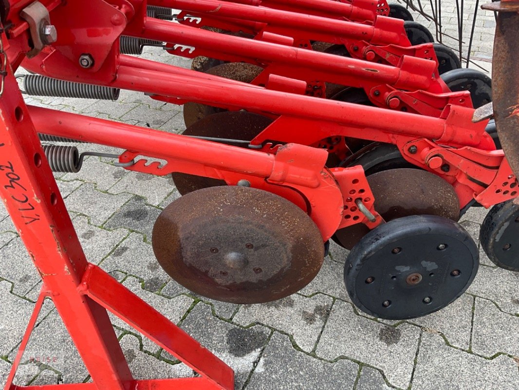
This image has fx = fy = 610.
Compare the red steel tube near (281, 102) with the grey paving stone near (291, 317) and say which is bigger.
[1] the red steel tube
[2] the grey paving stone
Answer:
1
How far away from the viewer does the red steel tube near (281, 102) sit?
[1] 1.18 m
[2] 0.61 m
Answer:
1
